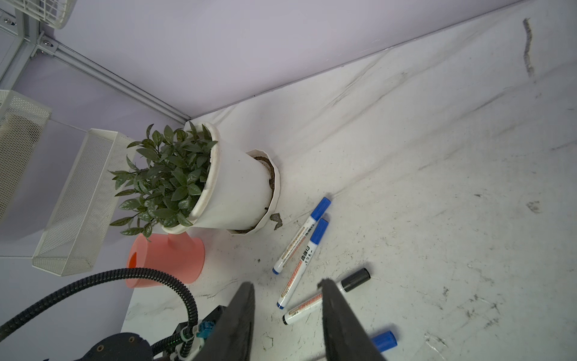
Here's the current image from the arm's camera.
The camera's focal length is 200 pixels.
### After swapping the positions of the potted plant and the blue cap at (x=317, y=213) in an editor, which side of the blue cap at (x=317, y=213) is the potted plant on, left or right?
right

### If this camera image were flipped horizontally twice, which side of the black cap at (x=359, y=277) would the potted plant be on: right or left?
left

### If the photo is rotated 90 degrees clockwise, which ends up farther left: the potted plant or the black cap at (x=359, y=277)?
the black cap

